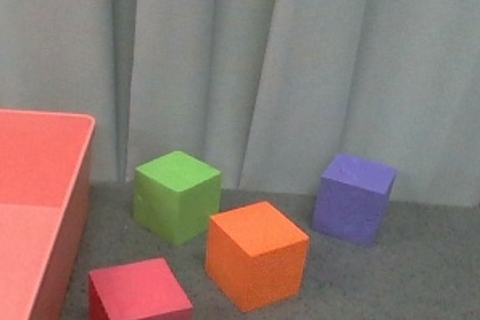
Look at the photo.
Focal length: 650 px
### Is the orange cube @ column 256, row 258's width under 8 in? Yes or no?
yes

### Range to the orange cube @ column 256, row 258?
50.7 cm

